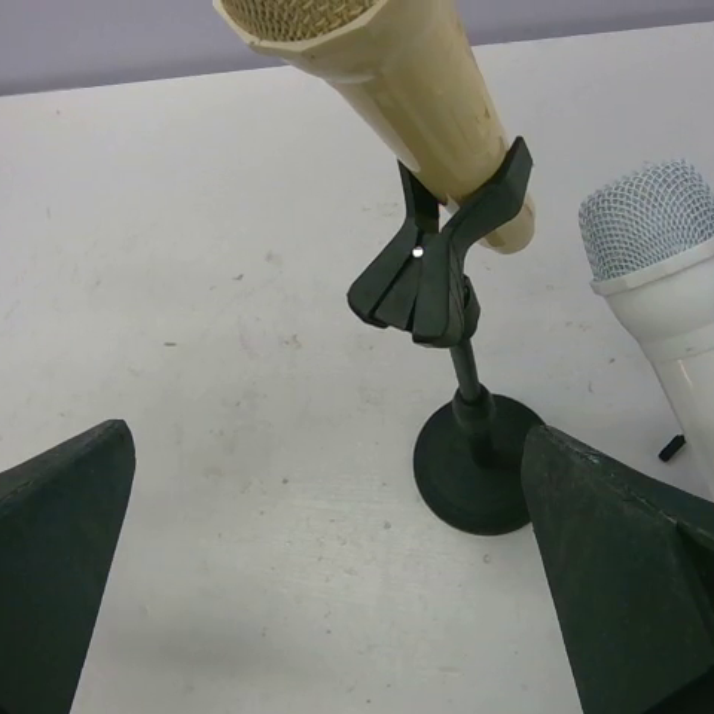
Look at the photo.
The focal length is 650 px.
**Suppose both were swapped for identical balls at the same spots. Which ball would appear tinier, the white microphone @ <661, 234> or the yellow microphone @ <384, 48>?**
the white microphone

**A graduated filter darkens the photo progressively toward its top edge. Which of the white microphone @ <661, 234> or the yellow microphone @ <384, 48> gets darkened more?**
the yellow microphone

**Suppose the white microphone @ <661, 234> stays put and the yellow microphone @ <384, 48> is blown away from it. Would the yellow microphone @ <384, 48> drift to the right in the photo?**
no

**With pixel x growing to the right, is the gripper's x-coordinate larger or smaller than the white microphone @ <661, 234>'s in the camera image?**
smaller

